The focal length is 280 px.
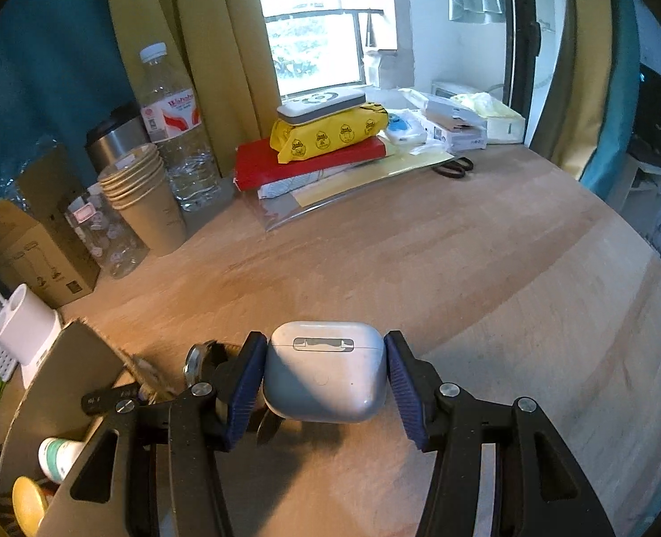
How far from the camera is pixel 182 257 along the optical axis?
0.266 meters

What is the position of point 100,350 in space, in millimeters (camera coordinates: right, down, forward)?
(-180, 65, 153)

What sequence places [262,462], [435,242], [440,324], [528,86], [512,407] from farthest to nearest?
[528,86]
[435,242]
[440,324]
[262,462]
[512,407]

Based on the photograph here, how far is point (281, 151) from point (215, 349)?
221mm

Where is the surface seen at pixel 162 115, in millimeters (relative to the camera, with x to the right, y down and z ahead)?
(-181, -167, 224)

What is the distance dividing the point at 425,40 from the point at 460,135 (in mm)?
2020

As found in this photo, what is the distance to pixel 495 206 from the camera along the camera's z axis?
9.86 inches

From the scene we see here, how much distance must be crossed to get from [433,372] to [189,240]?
28.6cm

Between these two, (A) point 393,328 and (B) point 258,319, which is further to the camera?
(B) point 258,319

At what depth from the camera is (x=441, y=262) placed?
8.41 inches

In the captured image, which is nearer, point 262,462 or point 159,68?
point 262,462

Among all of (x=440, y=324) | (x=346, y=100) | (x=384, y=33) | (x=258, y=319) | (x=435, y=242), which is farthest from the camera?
(x=384, y=33)

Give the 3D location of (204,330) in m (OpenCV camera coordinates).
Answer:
(-0.100, 0.050, 0.201)

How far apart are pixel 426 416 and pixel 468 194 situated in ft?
0.873

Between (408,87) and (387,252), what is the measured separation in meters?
2.123

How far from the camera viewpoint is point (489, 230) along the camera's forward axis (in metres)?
0.229

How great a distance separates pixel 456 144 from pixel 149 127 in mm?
387

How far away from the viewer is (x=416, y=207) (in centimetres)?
26.4

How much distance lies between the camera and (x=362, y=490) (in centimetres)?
11.5

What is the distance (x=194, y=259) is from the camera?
261mm

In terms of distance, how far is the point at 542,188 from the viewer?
262mm

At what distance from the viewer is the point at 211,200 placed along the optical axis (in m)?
0.329

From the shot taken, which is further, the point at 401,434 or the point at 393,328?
the point at 393,328
